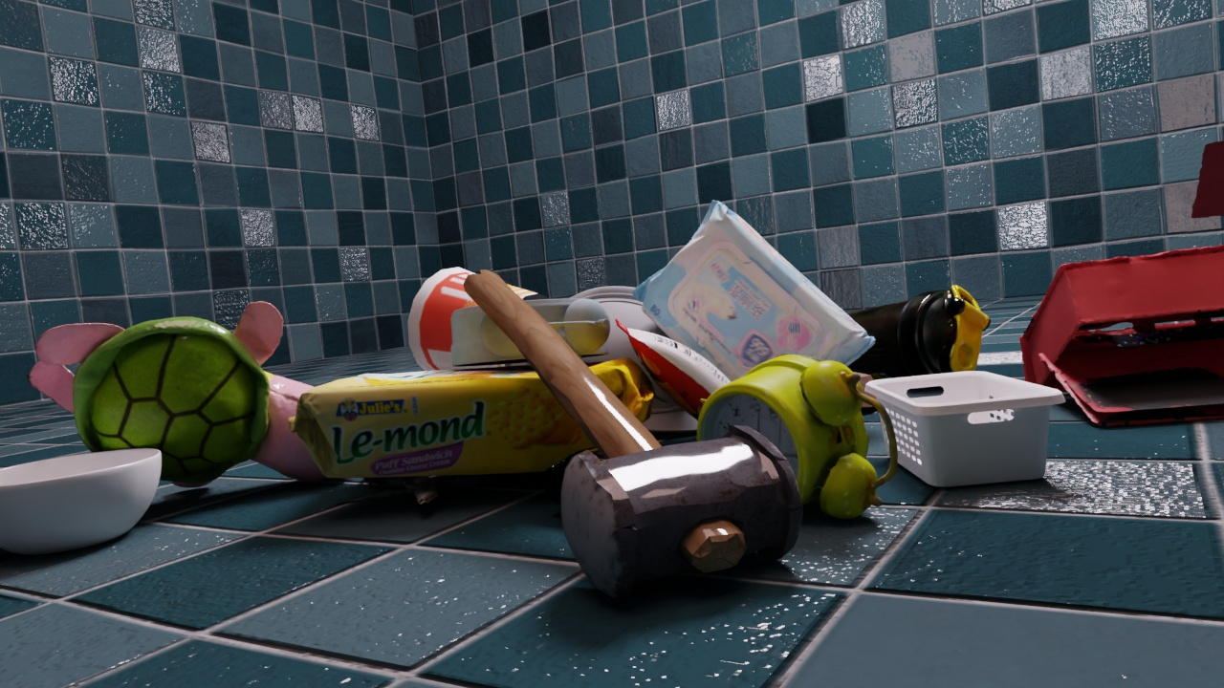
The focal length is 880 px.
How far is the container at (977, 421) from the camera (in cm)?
53.4
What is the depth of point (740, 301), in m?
0.69
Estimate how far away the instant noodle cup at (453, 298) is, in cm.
93.8
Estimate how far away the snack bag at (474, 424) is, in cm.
61.9
